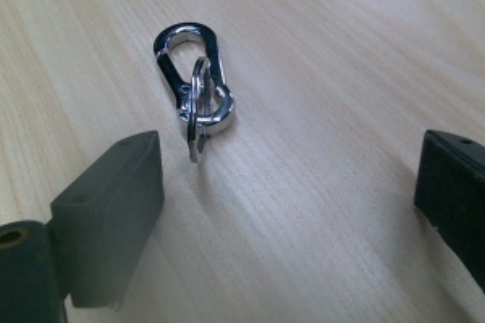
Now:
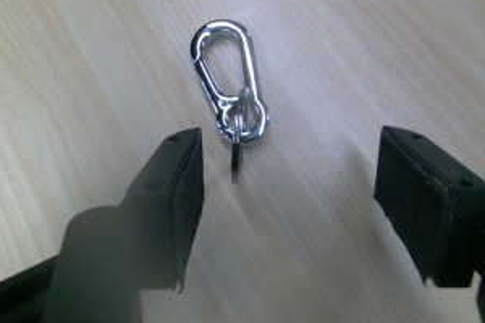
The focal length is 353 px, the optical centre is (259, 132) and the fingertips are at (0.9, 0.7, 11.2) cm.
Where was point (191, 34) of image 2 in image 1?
[156, 39]
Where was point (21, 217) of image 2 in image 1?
out of view
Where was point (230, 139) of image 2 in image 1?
[187, 120]
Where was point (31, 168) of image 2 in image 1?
out of view
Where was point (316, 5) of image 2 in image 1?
[281, 17]
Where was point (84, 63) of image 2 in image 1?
[40, 66]
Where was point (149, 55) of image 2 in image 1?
[111, 58]
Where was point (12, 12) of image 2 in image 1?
out of view
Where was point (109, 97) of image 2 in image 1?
[61, 96]
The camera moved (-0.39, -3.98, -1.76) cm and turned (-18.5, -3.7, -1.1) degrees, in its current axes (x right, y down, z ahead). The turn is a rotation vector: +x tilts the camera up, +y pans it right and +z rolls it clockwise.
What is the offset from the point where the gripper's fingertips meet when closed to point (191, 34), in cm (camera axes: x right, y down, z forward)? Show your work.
Same point in image 1: (156, 39)
Lens distortion: small
With the camera's turn undone = (156, 39) rotated by (18.5, 3.7, 1.1) degrees = (170, -99)
Parallax in y = -99 - 34 = -133 px
Pixels from centre = -99 - 132 = -231 px
Depth = (focal length * move down - pixels from centre * move ahead) / parallax = (353 * (-3.98) - (-231) * (-1.76)) / (-133) = (-1404.94 - 406.56) / (-133) = -1811.5 / (-133) = 13.6 cm
Right of the camera = (x - centre x) * depth / focal length = (191 - 259) * 13.6 / 353 = -2.6 cm
Down from the camera = (y - centre y) * depth / focal length = (34 - 132) * 13.6 / 353 = -3.8 cm
From the fingertips = (right, down, depth) - fingertips = (-2.6, -3.8, 13.6) - (0.9, 0.7, 11.2) = (-3.5, -4.5, 2.4) cm
Is that point where the fingertips would close? no
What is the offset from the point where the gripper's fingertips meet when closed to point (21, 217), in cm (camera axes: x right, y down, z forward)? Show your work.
Same point in image 1: out of view, so can't triangulate
Depth ~ 12.7 cm
Right of the camera = (x - centre x) * depth / focal length = (21 - 259) * 12.7 / 353 = -8.6 cm
Down from the camera = (y - centre y) * depth / focal length = (217 - 132) * 12.7 / 353 = 3.1 cm
From the fingertips = (right, down, depth) - fingertips = (-8.6, 3.1, 12.7) - (0.9, 0.7, 11.2) = (-9.5, 2.4, 1.5) cm
Is that point where the fingertips would close? no
